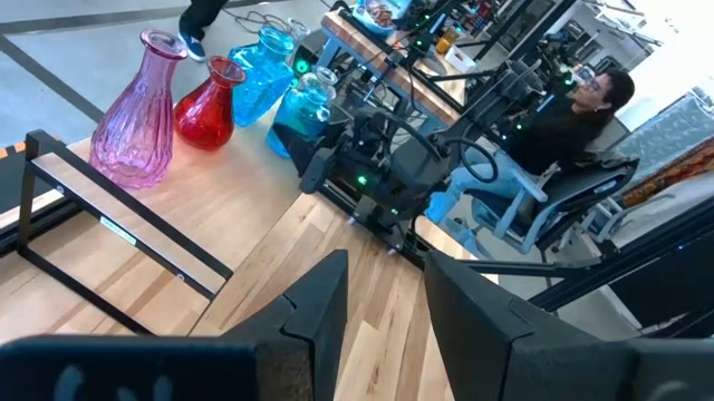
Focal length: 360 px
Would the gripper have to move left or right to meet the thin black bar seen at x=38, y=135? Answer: Left
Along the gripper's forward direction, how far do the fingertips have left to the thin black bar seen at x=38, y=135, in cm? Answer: Roughly 19.9cm
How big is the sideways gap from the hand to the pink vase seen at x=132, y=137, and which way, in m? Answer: 0.213m left
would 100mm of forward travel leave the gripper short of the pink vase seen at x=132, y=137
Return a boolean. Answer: True
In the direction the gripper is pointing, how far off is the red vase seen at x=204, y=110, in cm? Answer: Roughly 32.1cm
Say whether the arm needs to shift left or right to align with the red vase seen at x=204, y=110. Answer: Left
